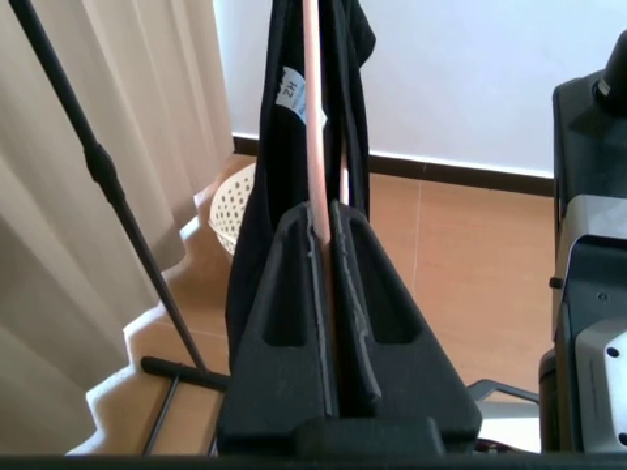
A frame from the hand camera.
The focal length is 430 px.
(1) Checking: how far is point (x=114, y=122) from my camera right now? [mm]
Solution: About 855 millimeters
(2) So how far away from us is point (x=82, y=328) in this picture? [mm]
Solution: About 965 millimeters
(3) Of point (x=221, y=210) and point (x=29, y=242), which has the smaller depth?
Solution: Point (x=29, y=242)
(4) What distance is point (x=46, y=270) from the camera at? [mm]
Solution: About 801 millimeters
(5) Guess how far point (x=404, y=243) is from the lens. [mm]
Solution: About 1506 millimeters
